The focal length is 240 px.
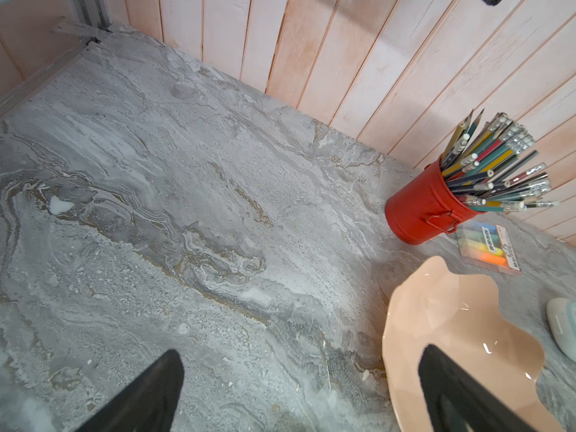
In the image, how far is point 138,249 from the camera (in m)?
0.275

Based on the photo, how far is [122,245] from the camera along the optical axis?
0.892 feet

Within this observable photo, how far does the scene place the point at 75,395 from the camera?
211mm

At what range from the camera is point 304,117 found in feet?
1.489

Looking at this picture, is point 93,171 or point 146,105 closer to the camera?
point 93,171

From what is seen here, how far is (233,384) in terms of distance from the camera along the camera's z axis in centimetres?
24.4

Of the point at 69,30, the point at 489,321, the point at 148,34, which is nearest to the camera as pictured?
the point at 489,321

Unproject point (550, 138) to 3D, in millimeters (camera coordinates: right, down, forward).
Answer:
(476, -132, 417)

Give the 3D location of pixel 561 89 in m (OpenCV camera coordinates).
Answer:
(0.426, -0.185, 0.359)

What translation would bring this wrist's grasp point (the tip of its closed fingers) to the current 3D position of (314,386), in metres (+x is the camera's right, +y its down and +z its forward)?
(0.025, 0.124, 0.171)

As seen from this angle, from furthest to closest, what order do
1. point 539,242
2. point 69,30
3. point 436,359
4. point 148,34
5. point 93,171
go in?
point 539,242 → point 148,34 → point 69,30 → point 93,171 → point 436,359

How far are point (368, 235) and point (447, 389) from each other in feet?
1.041

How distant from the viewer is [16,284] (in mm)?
233

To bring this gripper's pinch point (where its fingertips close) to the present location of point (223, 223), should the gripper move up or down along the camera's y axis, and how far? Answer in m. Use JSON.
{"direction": "up", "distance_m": 0.044}

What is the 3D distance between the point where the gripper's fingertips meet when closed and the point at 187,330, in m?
0.202

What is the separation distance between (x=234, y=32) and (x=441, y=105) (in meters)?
0.371

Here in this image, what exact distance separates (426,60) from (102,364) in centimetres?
54.4

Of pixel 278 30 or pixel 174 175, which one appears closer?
pixel 174 175

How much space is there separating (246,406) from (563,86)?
23.82 inches

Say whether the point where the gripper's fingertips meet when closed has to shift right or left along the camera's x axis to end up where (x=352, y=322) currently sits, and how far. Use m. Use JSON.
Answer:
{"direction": "right", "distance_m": 0.080}

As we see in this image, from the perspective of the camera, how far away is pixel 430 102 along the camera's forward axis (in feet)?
1.372

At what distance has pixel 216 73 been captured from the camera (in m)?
0.434

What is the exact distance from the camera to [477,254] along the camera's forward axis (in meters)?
0.417

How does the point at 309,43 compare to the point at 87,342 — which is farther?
the point at 309,43

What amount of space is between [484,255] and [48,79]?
2.344ft

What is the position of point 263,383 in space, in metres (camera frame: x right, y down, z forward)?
(-0.025, 0.164, 0.252)

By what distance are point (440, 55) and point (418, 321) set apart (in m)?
0.373
